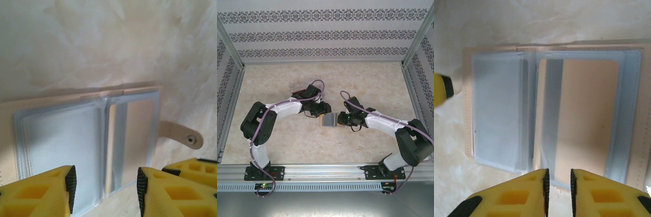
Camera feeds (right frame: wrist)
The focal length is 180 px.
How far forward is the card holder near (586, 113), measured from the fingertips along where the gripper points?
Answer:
Looks like 0.038 m.
